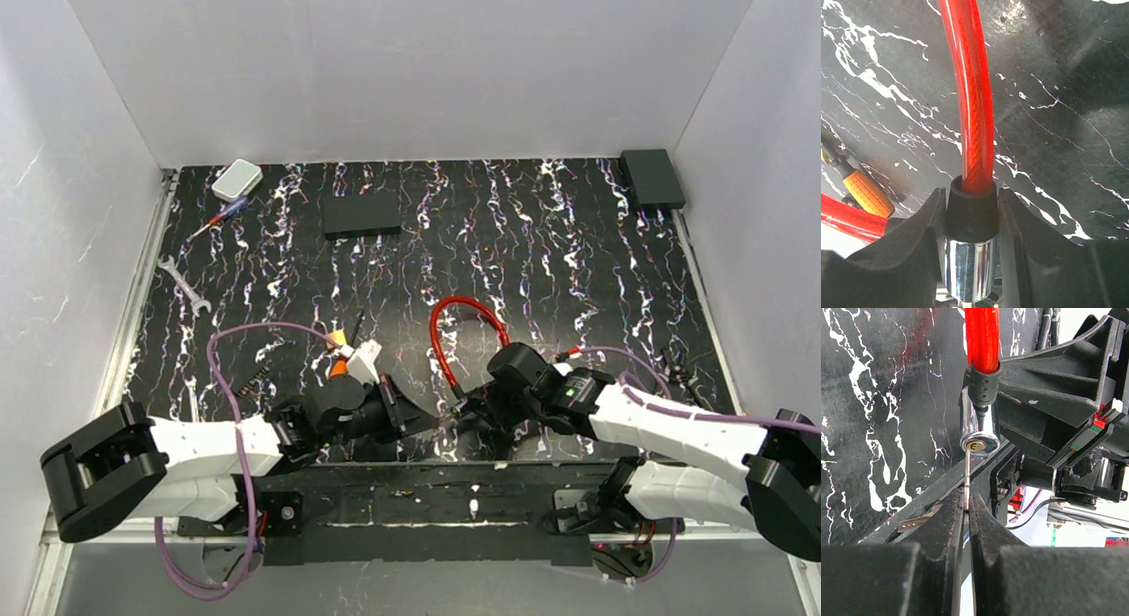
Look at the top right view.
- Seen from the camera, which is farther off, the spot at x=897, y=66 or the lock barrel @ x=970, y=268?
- the spot at x=897, y=66
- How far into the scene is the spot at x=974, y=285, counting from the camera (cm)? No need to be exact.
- 15cm
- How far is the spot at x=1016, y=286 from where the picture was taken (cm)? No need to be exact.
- 8cm
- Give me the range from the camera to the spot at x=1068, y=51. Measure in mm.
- 123mm
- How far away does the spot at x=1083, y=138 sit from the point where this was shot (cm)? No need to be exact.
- 15cm
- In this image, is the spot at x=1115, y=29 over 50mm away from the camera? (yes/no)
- yes
